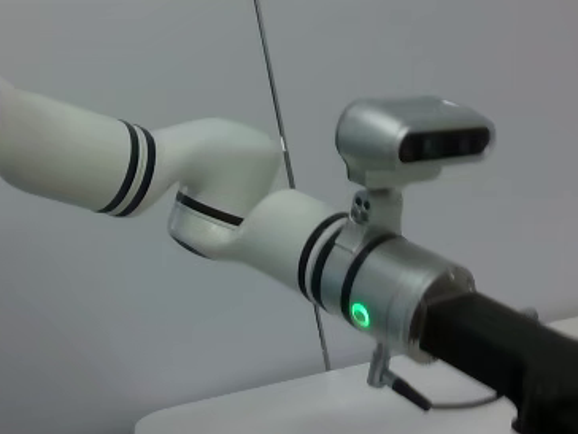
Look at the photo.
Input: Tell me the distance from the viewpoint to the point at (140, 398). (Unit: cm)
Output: 91.7 cm
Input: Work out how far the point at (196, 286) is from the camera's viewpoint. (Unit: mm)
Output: 910 mm
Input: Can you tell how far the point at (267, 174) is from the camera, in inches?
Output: 24.5 in
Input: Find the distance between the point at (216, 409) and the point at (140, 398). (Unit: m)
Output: 0.077 m
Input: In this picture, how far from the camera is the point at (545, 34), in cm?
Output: 91.8 cm
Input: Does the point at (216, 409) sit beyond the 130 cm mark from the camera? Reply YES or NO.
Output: NO
